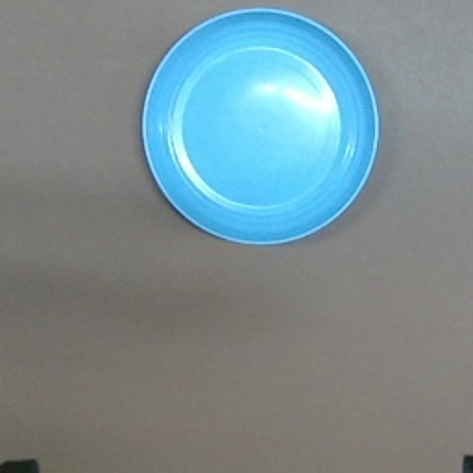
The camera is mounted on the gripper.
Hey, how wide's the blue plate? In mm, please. Maybe 197 mm.
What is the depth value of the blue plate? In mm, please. Somewhere near 614 mm.
